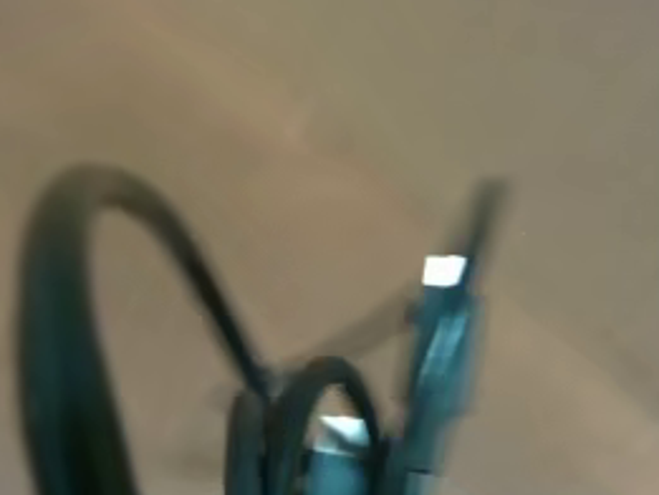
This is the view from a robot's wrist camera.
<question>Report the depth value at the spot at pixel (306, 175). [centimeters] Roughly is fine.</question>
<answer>The spot at pixel (306, 175) is at a depth of 50 centimeters.</answer>
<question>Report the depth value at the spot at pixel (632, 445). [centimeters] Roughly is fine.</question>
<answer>The spot at pixel (632, 445) is at a depth of 43 centimeters.</answer>
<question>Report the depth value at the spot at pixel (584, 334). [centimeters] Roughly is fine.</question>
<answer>The spot at pixel (584, 334) is at a depth of 47 centimeters.</answer>
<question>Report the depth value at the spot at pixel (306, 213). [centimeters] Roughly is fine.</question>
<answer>The spot at pixel (306, 213) is at a depth of 48 centimeters.</answer>
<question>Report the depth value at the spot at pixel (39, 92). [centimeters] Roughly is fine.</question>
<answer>The spot at pixel (39, 92) is at a depth of 49 centimeters.</answer>
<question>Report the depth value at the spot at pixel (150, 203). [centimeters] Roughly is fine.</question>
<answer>The spot at pixel (150, 203) is at a depth of 44 centimeters.</answer>
